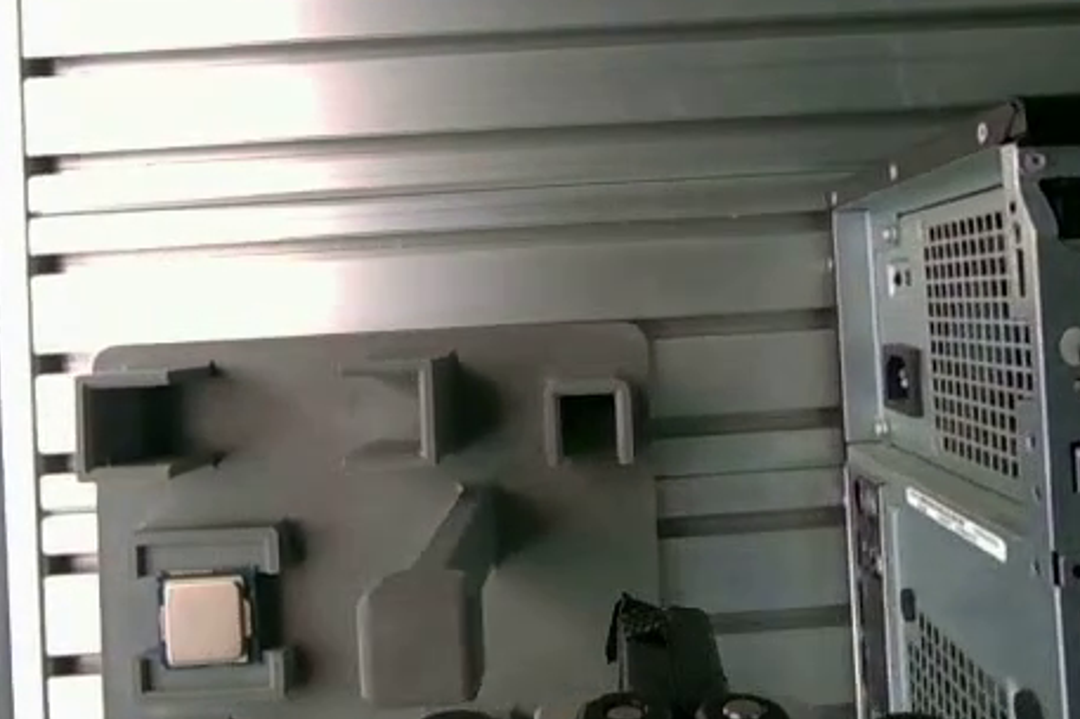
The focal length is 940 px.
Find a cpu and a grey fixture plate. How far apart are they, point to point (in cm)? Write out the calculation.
Cpu: pixel (209, 616), depth ≈ 35.0 cm
Grey fixture plate: pixel (565, 528), depth ≈ 36.8 cm
Gap in the image plane ≈ 13.7 cm
Depth gap = 36.8 - 35.0 = 1.8 cm
Straight-line distance = √(gap in the image plane² + depth gap²) = √(13.7² + 1.8²) = 13.8 cm
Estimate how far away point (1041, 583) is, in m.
0.21
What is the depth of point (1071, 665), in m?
0.20
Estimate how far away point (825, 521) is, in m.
0.38
